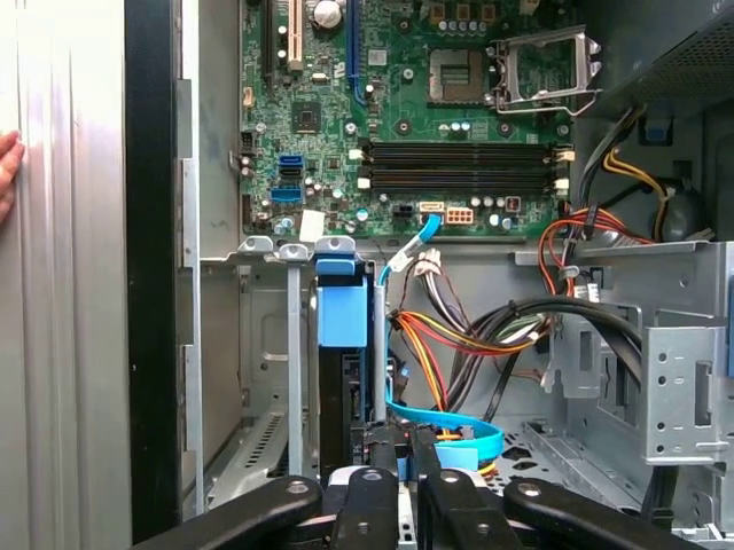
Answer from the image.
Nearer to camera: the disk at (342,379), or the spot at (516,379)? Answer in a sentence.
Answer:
Comparing how far the disk at (342,379) and the spot at (516,379) are from the camera, the nearer is the disk at (342,379).
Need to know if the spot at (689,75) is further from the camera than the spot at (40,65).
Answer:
no
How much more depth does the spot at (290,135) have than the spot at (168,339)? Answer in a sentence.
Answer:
The spot at (290,135) sits deeper in the scene than the spot at (168,339), by 0.15 m.
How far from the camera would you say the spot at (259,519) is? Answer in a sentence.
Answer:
The range from the camera to the spot at (259,519) is 0.10 m.
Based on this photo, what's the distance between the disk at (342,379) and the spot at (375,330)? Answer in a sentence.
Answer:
The real-world distance between the disk at (342,379) and the spot at (375,330) is approximately 0.03 m.
